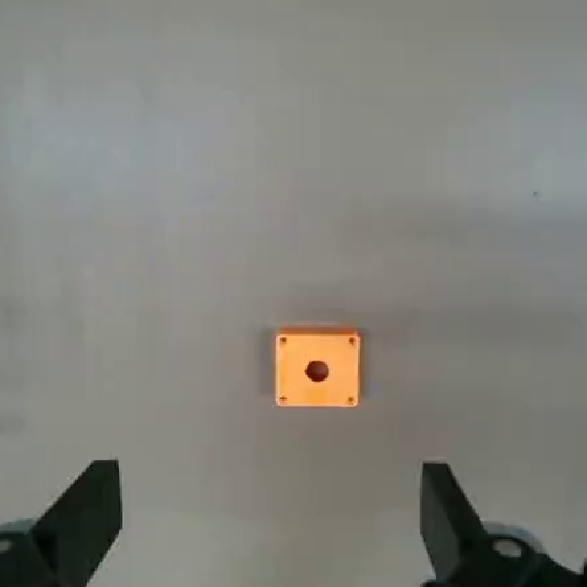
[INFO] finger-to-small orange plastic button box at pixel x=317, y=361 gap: 32.8 centimeters.
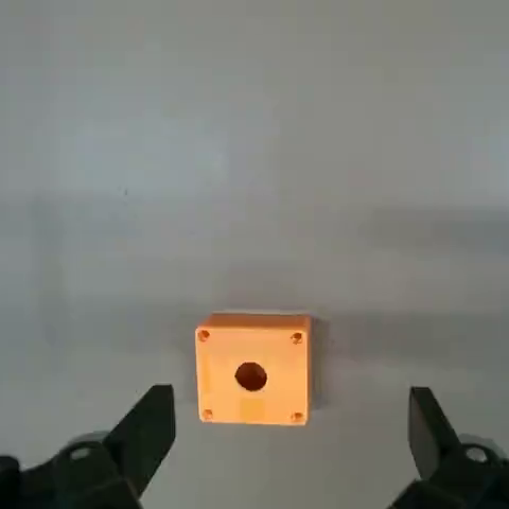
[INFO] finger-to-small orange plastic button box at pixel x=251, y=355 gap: 12.5 centimeters.
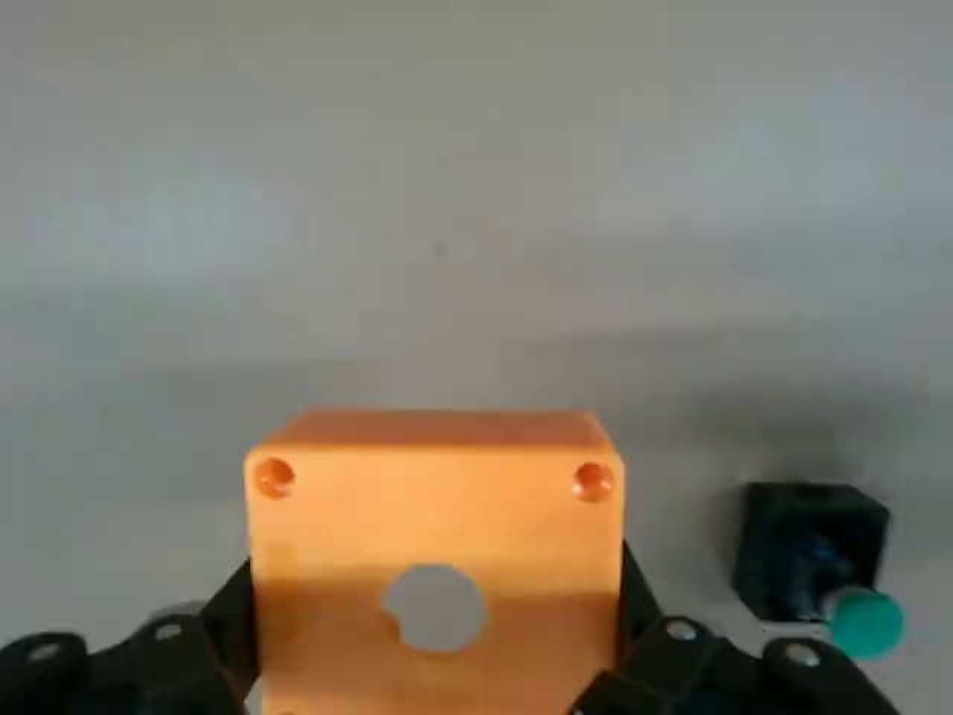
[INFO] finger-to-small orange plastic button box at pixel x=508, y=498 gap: 5.1 centimeters.
